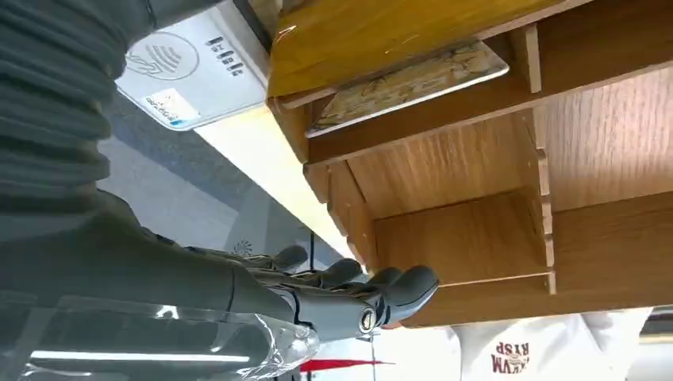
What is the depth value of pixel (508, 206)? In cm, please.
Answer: 21.4
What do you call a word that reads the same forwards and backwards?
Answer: A palindrome
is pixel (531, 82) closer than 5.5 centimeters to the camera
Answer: No.
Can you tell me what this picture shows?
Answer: A dark robotic hand reaches toward a wooden unit with compartments, with a white device bearing a contactless symbol and some white fabric with dark red lettering nearby.
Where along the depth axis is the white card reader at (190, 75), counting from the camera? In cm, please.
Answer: 18.3
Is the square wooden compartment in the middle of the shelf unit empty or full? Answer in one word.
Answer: Empty
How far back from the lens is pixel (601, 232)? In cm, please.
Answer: 20.7
